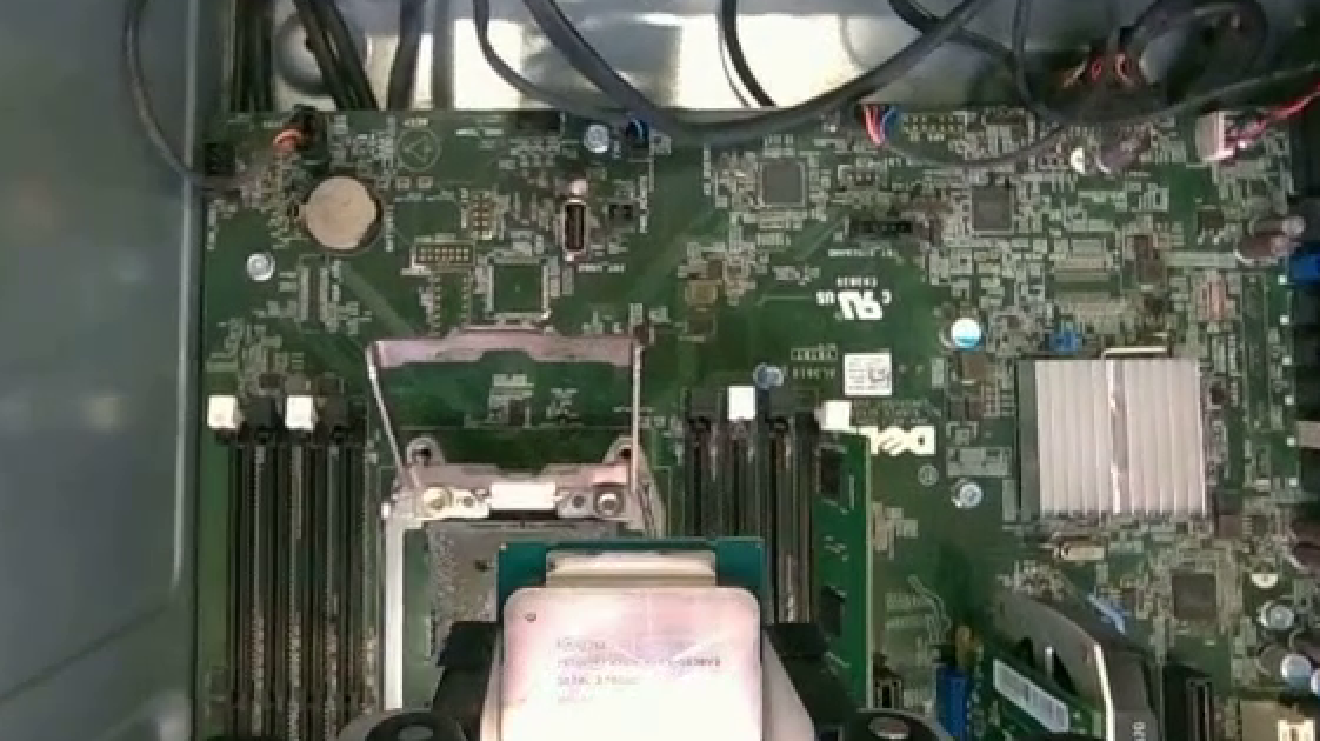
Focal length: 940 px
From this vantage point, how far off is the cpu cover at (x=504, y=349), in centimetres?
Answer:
25.8 cm
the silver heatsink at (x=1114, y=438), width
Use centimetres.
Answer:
4.7 cm
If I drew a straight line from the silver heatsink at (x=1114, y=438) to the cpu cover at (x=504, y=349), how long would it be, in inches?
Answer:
6.4 in
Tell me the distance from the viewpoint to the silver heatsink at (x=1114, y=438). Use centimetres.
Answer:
24.3 cm
